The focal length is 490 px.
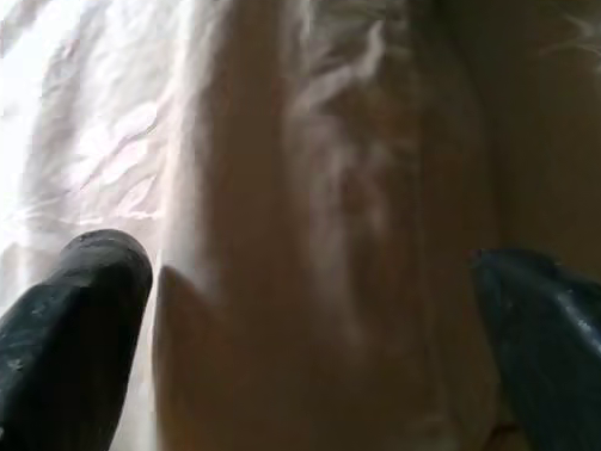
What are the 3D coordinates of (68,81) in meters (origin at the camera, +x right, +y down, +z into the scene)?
(-0.095, -0.059, 0.200)

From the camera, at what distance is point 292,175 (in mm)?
119

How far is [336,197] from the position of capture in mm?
115

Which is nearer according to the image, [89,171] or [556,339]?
[556,339]

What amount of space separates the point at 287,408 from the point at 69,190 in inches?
4.21

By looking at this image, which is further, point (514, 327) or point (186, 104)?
point (186, 104)

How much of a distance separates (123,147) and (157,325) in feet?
0.252

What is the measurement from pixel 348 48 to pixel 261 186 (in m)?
0.053

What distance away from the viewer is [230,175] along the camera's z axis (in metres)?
0.115

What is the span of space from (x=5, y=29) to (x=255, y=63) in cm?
20.0

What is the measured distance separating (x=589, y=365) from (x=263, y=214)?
0.072 m

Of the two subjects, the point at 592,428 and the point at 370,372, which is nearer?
the point at 592,428

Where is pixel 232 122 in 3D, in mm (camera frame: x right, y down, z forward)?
(-17, -26, 122)

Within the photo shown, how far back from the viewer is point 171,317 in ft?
0.327

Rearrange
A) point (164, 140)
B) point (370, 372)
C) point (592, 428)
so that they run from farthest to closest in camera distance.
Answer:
point (164, 140) > point (370, 372) > point (592, 428)

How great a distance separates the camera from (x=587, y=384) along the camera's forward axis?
64mm

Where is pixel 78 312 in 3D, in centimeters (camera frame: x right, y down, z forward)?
(-3.1, 1.2, 6.7)

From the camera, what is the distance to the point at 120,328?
0.275 feet

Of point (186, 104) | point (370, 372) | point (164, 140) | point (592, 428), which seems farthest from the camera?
point (164, 140)

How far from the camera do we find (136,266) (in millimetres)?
96

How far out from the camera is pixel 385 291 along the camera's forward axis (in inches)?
4.14

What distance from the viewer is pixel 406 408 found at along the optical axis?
9.7 cm

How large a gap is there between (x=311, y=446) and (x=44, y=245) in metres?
0.104
